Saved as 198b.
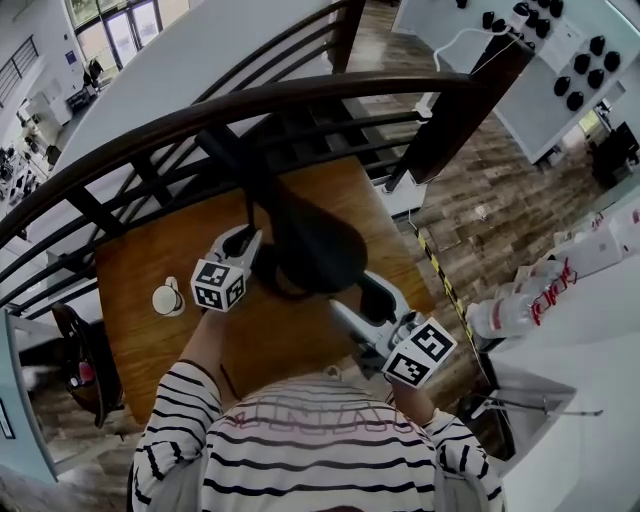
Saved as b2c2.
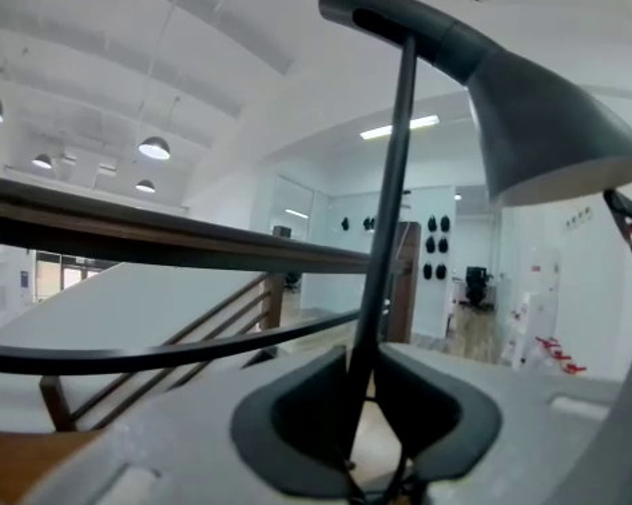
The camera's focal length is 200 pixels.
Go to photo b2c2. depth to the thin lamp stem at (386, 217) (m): 0.11
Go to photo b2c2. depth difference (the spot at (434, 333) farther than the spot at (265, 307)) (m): 0.49
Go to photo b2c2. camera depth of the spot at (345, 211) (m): 4.26
